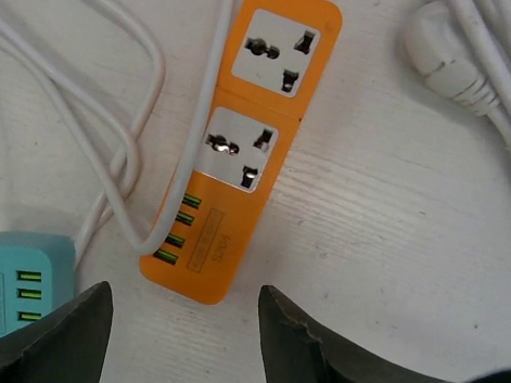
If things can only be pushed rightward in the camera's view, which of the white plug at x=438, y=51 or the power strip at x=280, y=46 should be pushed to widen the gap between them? the white plug
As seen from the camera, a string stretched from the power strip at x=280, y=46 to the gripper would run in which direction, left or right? left
